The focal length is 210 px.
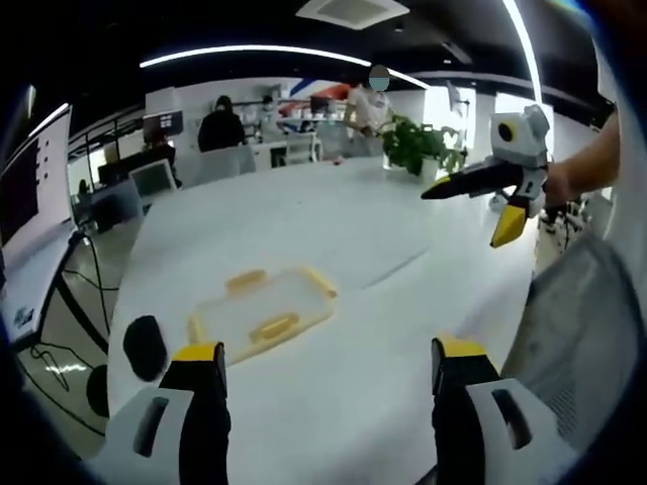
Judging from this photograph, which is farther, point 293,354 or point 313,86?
point 313,86

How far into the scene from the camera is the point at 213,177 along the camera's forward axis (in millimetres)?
1027

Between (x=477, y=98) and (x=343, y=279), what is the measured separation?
617.2 centimetres

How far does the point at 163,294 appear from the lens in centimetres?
27.0

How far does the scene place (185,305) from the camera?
0.259 metres

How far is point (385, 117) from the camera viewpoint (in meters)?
1.418

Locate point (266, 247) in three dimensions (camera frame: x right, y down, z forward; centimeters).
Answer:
(-12.0, 0.8, 39.9)

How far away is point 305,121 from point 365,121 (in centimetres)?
371.0

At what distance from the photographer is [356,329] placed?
241mm

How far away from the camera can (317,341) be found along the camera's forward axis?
0.228 metres

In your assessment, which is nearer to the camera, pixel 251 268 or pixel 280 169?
pixel 251 268

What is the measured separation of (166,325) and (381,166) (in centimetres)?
118.0

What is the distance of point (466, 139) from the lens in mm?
1745

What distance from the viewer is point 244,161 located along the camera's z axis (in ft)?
3.630

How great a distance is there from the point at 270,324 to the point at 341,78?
6.134 metres

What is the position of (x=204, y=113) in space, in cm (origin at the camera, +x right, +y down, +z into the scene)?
(-278.8, -290.2, 357.1)

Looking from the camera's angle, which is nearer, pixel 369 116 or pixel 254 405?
pixel 254 405

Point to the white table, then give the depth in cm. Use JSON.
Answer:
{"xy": [354, 232], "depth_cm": 44.9}
